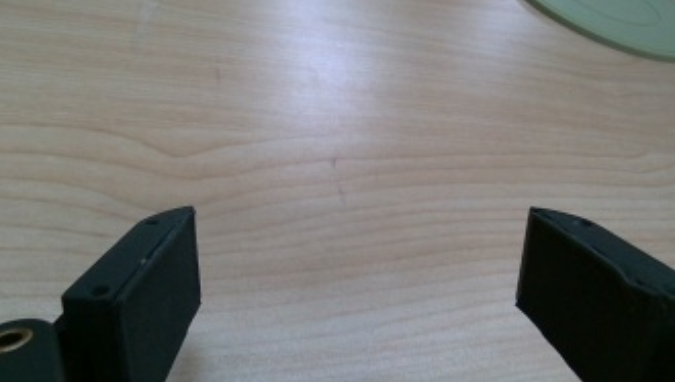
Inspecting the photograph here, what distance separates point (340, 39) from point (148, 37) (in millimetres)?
93

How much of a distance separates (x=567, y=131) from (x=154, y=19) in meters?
0.21

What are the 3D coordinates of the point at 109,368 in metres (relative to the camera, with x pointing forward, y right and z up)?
(0.063, -0.034, -0.026)

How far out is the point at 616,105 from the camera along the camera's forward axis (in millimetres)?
253

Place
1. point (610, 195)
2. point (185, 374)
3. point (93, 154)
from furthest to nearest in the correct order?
point (610, 195)
point (93, 154)
point (185, 374)

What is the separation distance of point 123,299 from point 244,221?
0.267 feet

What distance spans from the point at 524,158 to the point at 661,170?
0.250 feet

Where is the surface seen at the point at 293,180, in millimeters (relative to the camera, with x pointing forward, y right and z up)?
(160, -16, 4)

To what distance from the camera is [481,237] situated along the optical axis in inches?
6.42

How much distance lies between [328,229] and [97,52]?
4.90 inches

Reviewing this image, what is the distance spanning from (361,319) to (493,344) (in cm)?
4.2

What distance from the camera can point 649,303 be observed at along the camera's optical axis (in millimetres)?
66

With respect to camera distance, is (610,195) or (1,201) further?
(610,195)

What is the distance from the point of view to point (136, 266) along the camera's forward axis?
7.0 centimetres

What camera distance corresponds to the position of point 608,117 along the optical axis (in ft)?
0.79

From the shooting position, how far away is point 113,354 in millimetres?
63

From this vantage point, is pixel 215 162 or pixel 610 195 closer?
pixel 215 162

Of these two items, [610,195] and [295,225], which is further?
[610,195]

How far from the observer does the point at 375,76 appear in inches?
8.54

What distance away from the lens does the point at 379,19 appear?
25.7 cm

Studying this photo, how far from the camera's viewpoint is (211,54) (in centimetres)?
19.9

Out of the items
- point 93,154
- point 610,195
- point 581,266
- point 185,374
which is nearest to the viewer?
point 581,266

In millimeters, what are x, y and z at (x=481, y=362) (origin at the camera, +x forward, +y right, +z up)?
(130, 42, -51)
